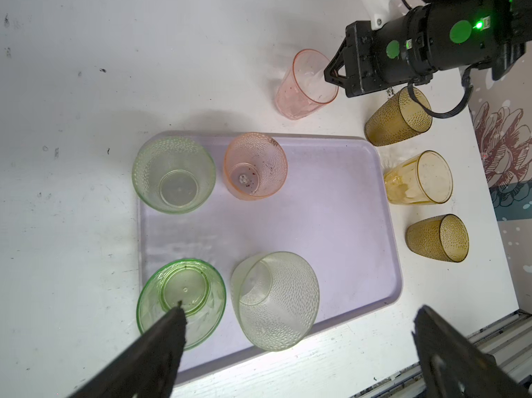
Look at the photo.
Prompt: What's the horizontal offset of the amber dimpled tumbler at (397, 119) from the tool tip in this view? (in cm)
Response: It comes to 16.0 centimetres right.

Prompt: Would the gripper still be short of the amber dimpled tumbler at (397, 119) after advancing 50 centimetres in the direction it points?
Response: No

